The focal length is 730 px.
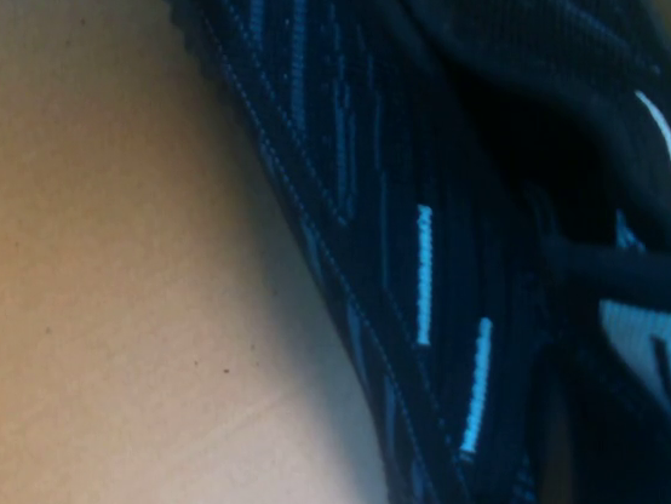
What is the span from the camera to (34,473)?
0.608ft

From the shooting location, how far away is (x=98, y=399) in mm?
189

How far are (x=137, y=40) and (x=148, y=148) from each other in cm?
2.9

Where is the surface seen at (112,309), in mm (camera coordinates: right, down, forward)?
(-59, 15, 191)

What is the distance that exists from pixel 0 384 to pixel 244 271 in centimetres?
6.7

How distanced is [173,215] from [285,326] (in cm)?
4.2

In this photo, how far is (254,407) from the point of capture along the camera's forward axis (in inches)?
7.74

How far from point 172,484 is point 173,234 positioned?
6.6cm

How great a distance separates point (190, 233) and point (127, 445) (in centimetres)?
5.8

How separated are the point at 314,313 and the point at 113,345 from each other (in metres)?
0.054

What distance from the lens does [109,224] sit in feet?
0.627

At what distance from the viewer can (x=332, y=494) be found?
0.654 feet

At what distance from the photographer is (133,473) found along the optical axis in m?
0.190

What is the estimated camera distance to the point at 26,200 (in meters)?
0.187

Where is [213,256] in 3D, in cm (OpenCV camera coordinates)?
(-3.3, 0.1, 19.6)

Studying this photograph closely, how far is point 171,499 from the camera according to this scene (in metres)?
0.192

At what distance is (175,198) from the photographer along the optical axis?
0.194m

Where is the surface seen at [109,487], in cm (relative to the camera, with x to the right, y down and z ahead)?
(-5.8, 6.1, 18.9)
